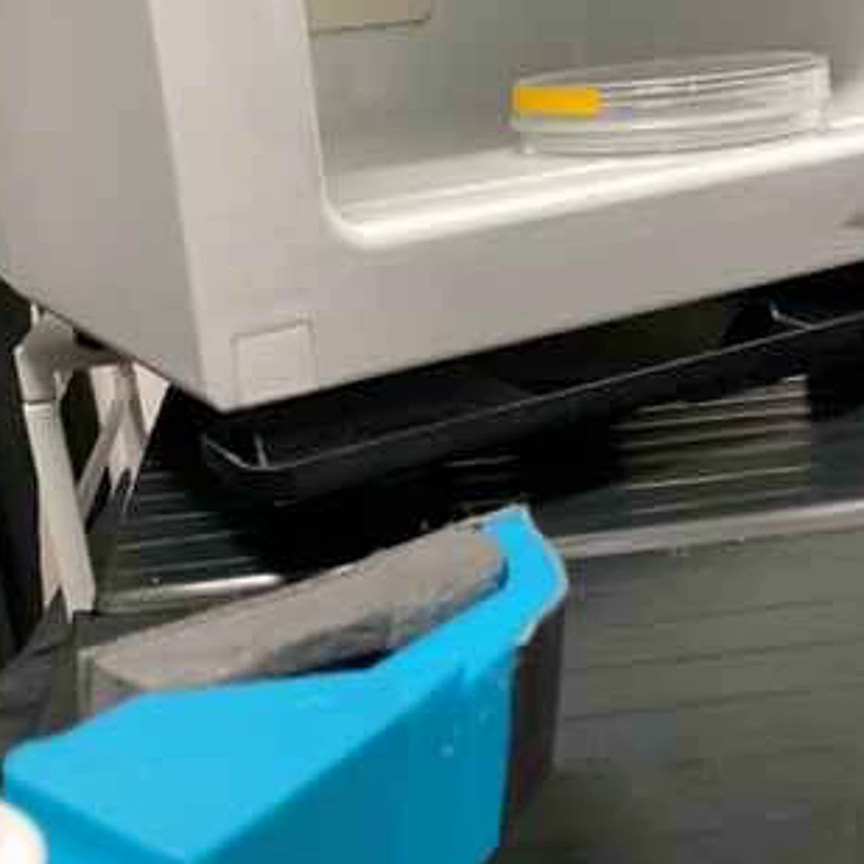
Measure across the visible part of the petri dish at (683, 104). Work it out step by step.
Real size ≈ 9.2 cm
Edges: (512, 117), (830, 92)
Size in pixels = √((830 - 512)² + (117 - 92)²) = 319 px
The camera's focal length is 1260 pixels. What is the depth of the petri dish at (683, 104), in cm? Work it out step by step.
Distance from the camera = focal length × real size / size in pixels = 1260 × 9.2 / 319 = 36.3 cm
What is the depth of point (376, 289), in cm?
30.0
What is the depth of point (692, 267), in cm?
33.6
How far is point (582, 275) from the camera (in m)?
0.324
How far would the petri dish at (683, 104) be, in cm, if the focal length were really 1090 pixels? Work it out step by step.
Distance from the camera = focal length × real size / size in pixels = 1090 × 9.2 / 319 = 31.4 cm
